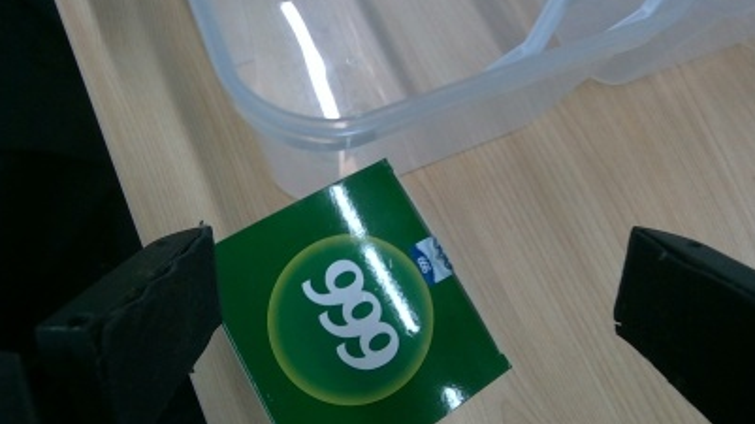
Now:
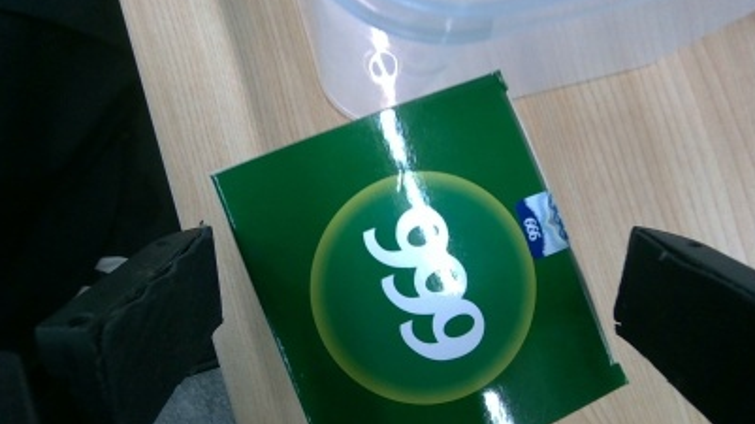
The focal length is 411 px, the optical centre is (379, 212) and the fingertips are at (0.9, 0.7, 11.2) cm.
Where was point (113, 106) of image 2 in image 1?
[97, 209]
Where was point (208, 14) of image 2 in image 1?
[173, 132]
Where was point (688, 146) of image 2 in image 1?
[568, 183]
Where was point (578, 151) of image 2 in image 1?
[483, 199]
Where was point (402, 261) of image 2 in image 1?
[332, 300]
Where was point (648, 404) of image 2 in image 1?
[578, 400]
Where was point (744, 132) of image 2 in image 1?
[609, 167]
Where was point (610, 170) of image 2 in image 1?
[511, 210]
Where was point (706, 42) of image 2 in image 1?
[566, 105]
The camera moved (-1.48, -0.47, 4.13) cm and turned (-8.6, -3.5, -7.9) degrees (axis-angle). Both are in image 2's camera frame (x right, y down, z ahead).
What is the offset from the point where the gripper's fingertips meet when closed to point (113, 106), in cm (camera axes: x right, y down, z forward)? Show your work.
Match in image 1: (97, 209)
Lens distortion: small, but there's too little parallax to triangulate reliably
Depth by eye: about 21.2 cm
Right of the camera: about -13.9 cm
Down from the camera: about -5.5 cm
Offset = (right, down, depth) - fingertips = (-13.9, -5.5, 21.2) - (0.9, 0.7, 11.2) = (-14.8, -6.2, 10.0) cm
Would closing now pinch that exact spot? no
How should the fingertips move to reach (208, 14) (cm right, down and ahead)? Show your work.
Match in image 1: (173, 132)
Lens distortion: small
Without the rotation = (173, 132) rotated by (8.6, 3.5, 7.9) degrees = (212, 42)
Parallax in y = 42 - 14 = 28 px
Pixels from centre = 42 - 212 = -170 px
Depth = (focal length * move down - pixels from centre * move ahead) / parallax = (411 * (-0.47) - (-170) * 4.13) / 28 = (-193.17 - (-702.1)) / 28 = 508.93 / 28 = 18.2 cm
Right of the camera: about -7.7 cm
Down from the camera: about -8.9 cm
Offset = (right, down, depth) - fingertips = (-7.7, -8.9, 18.2) - (0.9, 0.7, 11.2) = (-8.6, -9.6, 7.0) cm
Would closing now pinch that exact spot? no
